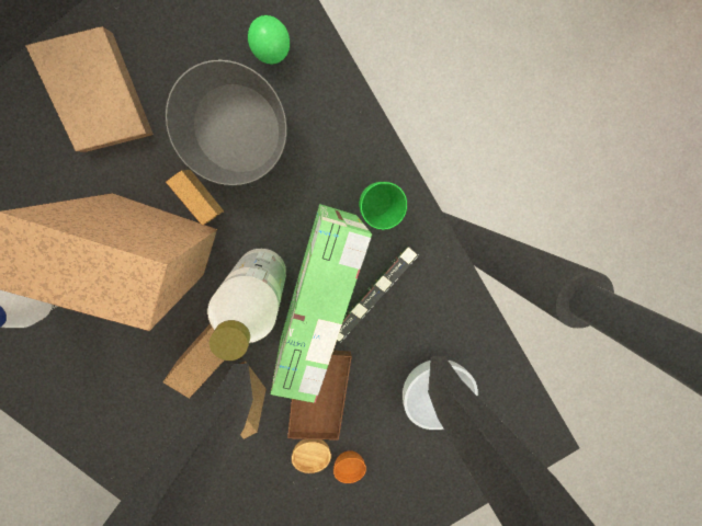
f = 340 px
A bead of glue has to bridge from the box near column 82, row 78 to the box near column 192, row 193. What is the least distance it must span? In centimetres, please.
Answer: 5.2
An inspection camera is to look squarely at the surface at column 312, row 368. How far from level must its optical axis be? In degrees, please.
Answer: 90
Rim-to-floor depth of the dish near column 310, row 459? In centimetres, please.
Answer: 0.9
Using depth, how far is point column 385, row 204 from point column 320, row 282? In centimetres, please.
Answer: 15.9
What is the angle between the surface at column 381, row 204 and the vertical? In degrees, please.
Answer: 90
